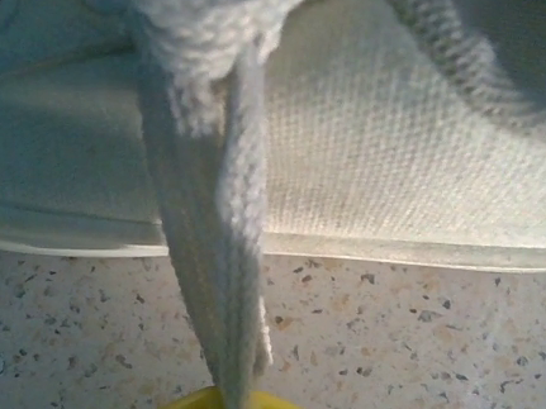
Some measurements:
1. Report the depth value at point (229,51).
2.0 in from the camera.
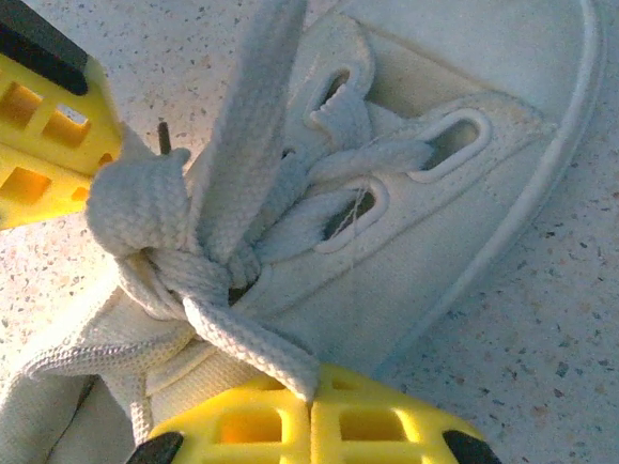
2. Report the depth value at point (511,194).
4.0 in from the camera.
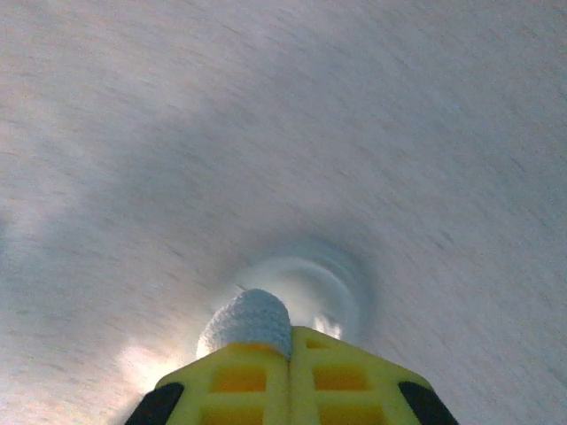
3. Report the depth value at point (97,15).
12.3 in from the camera.
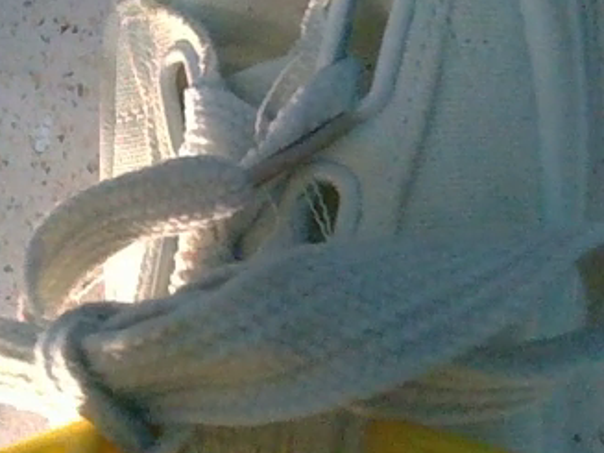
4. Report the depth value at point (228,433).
3.5 in from the camera.
